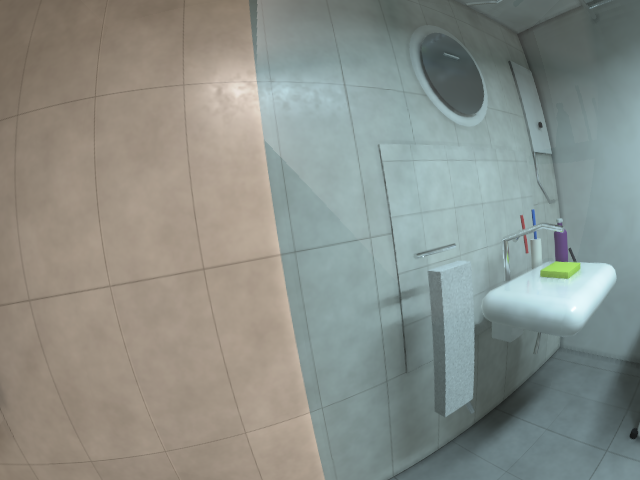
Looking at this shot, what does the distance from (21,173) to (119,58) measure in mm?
489

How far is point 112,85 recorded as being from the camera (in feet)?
2.511

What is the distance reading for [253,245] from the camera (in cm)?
96.9

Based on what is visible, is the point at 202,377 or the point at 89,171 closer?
the point at 89,171

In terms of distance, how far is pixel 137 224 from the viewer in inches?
32.25

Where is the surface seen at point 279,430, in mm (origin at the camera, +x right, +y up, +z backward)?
(-147, -693, -992)

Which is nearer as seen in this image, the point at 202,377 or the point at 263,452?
the point at 202,377

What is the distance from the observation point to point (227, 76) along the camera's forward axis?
3.037 feet

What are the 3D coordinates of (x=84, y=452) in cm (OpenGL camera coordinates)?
(-81.5, -73.5, -68.9)

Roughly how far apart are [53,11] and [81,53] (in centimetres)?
28.7

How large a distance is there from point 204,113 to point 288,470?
1.337 metres

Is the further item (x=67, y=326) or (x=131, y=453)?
(x=131, y=453)

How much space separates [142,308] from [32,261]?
0.399 m

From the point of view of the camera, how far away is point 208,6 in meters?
0.882

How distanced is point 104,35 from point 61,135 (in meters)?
0.383

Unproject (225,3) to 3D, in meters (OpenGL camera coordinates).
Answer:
(-0.355, 0.888, -0.908)

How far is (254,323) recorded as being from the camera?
3.171ft

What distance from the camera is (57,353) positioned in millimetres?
691

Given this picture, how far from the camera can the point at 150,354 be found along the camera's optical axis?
825 mm

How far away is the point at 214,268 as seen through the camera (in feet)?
3.009

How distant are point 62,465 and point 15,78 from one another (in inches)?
53.58
